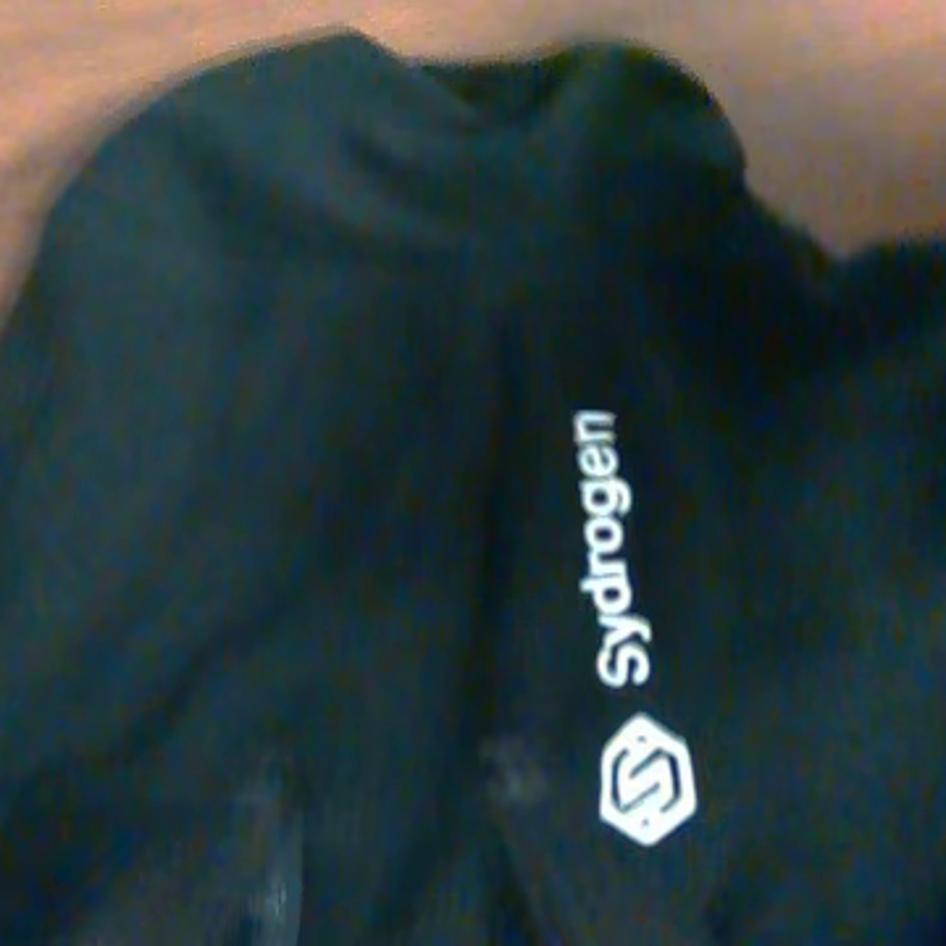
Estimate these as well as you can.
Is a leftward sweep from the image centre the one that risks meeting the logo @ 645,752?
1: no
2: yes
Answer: 1
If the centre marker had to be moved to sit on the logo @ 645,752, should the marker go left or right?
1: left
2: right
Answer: 2
